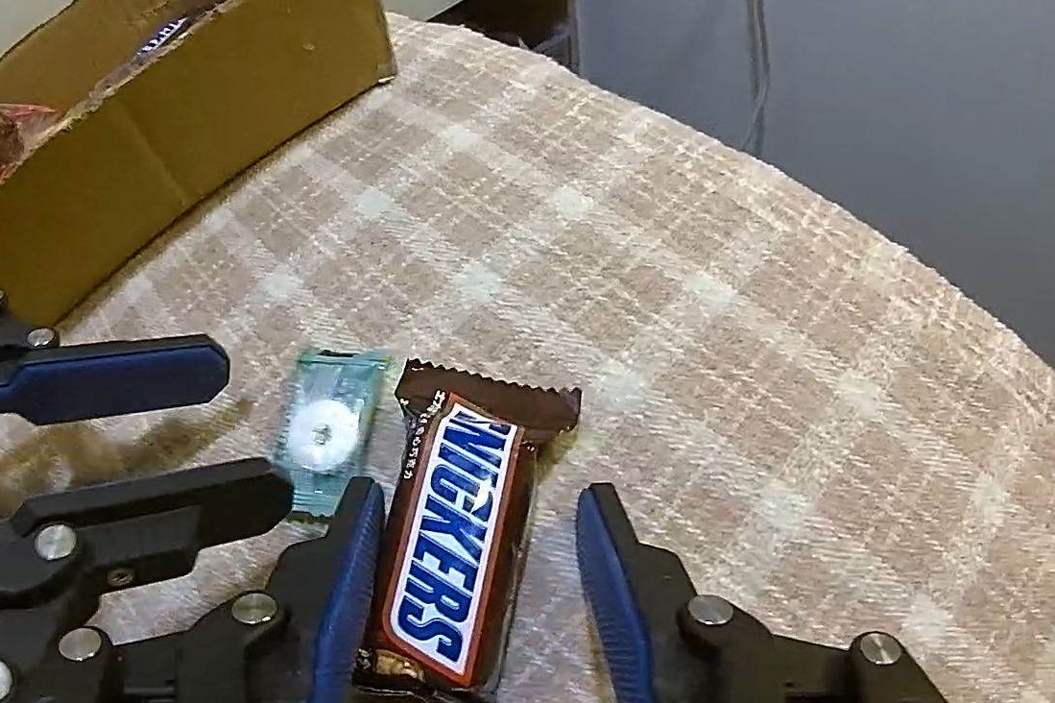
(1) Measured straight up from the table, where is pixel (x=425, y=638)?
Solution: It's 1.8 centimeters up.
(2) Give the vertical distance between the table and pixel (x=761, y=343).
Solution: Its height is 0.0 centimeters.
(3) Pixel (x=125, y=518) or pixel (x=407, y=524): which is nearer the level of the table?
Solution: It's pixel (x=407, y=524).
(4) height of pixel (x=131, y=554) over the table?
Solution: Its height is 5.0 centimeters.
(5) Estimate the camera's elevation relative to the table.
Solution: It's 13.0 centimeters up.
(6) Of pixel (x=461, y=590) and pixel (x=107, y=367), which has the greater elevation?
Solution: Pixel (x=107, y=367) is higher.
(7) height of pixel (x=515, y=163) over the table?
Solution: It's 0.0 centimeters up.
